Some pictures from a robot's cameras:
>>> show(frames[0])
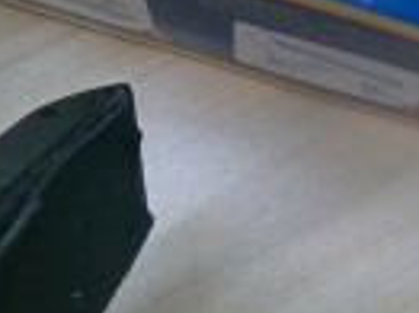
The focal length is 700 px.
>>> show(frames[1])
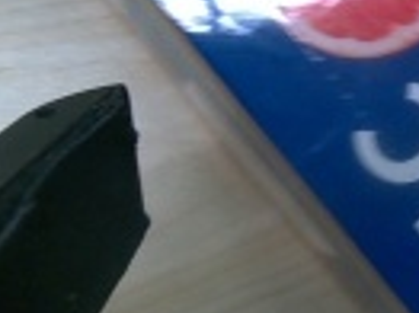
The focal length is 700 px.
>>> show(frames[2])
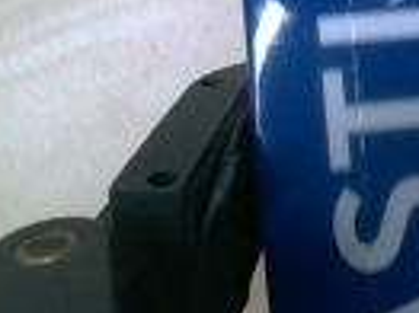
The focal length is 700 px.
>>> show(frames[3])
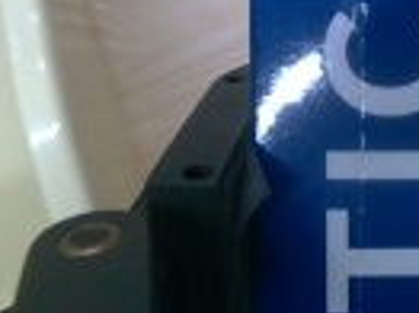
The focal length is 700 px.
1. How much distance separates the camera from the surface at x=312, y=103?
8.4 centimetres
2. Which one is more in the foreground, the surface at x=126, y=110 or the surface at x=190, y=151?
the surface at x=190, y=151
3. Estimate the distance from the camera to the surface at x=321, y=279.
8.6 centimetres
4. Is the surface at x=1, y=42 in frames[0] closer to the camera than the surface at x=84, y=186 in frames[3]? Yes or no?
yes
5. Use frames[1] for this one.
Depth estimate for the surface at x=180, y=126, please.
14.4 centimetres
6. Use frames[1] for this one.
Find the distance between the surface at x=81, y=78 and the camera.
14.3 centimetres
